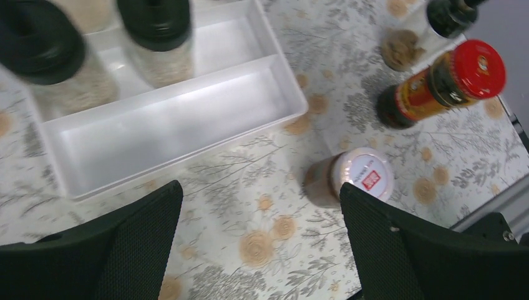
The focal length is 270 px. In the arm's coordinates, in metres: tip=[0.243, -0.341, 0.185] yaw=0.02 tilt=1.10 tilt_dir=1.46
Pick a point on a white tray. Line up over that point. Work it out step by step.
White tray: at (120, 140)
Spot straight below the gripper: (224, 199)
Gap right in the image ~ -0.120 m
Gap up in the image ~ 0.061 m
Image right, in the arm's axes = (cos(yaw), sin(yaw)) = (cos(0.02), sin(0.02)) = (1.000, 0.020)
Image up, in the arm's axes = (-sin(yaw), cos(yaw)) = (-0.020, 1.000)
Move = gap right * image right + gap up * image up = -0.120 * (1.000, 0.020) + 0.061 * (-0.020, 1.000) = (-0.121, 0.059) m
Target = tip + move = (0.243, -0.341) + (-0.121, 0.059) = (0.122, -0.282) m
Distance to move = sqrt((-0.121)**2 + 0.059**2) = 0.135 m
Lined up before the move (within 0.02 m)? 0.135 >= 0.02, so no
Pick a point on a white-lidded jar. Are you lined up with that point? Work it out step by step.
White-lidded jar: at (359, 167)
Spot straight below the gripper: (224, 199)
Gap right in the image ~ 0.118 m
Gap up in the image ~ 0.029 m
Image right, in the arm's axes = (cos(yaw), sin(yaw)) = (cos(0.02), sin(0.02)) = (1.000, 0.020)
Image up, in the arm's axes = (-sin(yaw), cos(yaw)) = (-0.020, 1.000)
Move = gap right * image right + gap up * image up = 0.118 * (1.000, 0.020) + 0.029 * (-0.020, 1.000) = (0.117, 0.031) m
Target = tip + move = (0.243, -0.341) + (0.117, 0.031) = (0.360, -0.310) m
Distance to move = sqrt(0.117**2 + 0.031**2) = 0.121 m
Lined up (within 0.02 m)? 0.121 >= 0.02, so no
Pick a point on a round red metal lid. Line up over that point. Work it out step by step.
Round red metal lid: at (476, 65)
Spot straight below the gripper: (224, 199)
Gap right in the image ~ 0.234 m
Gap up in the image ~ 0.131 m
Image right, in the arm's axes = (cos(yaw), sin(yaw)) = (cos(0.02), sin(0.02)) = (1.000, 0.020)
Image up, in the arm's axes = (-sin(yaw), cos(yaw)) = (-0.020, 1.000)
Move = gap right * image right + gap up * image up = 0.234 * (1.000, 0.020) + 0.131 * (-0.020, 1.000) = (0.231, 0.136) m
Target = tip + move = (0.243, -0.341) + (0.231, 0.136) = (0.474, -0.205) m
Distance to move = sqrt(0.231**2 + 0.136**2) = 0.268 m
Lined up before the move (within 0.02 m)? 0.268 >= 0.02, so no
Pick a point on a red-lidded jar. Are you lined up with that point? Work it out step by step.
Red-lidded jar: at (463, 78)
Spot straight below the gripper: (224, 199)
Gap right in the image ~ 0.218 m
Gap up in the image ~ 0.117 m
Image right, in the arm's axes = (cos(yaw), sin(yaw)) = (cos(0.02), sin(0.02)) = (1.000, 0.020)
Image up, in the arm's axes = (-sin(yaw), cos(yaw)) = (-0.020, 1.000)
Move = gap right * image right + gap up * image up = 0.218 * (1.000, 0.020) + 0.117 * (-0.020, 1.000) = (0.216, 0.121) m
Target = tip + move = (0.243, -0.341) + (0.216, 0.121) = (0.459, -0.220) m
Distance to move = sqrt(0.216**2 + 0.121**2) = 0.248 m
Lined up (within 0.02 m)? 0.248 >= 0.02, so no
